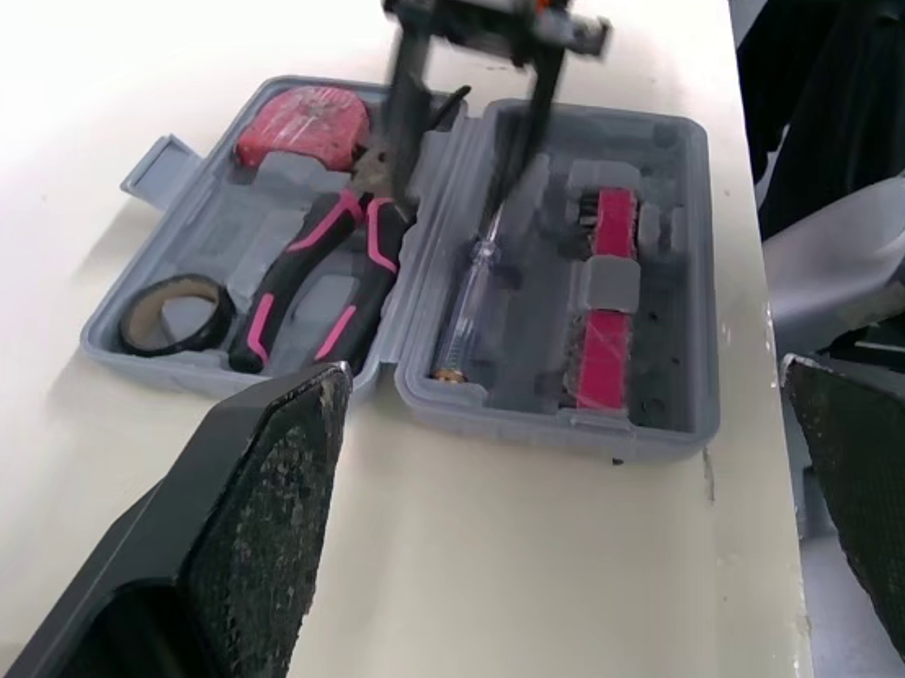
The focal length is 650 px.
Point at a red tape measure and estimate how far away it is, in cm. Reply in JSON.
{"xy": [306, 123], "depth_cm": 32.3}
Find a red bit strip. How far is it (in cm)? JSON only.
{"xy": [608, 316], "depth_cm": 25.4}
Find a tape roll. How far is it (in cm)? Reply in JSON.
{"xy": [169, 316], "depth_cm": 24.9}
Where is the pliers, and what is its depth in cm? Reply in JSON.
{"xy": [286, 278], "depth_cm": 25.9}
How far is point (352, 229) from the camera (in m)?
0.284
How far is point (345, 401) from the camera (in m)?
0.104
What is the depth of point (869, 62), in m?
0.677
